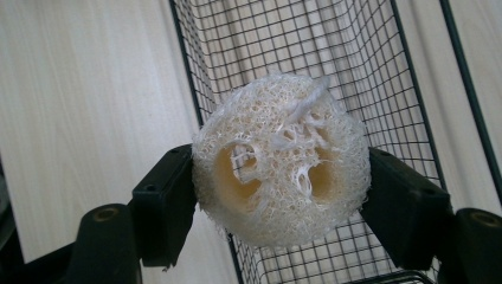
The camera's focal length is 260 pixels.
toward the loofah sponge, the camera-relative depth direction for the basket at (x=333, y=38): closer
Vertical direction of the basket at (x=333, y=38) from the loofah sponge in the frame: up
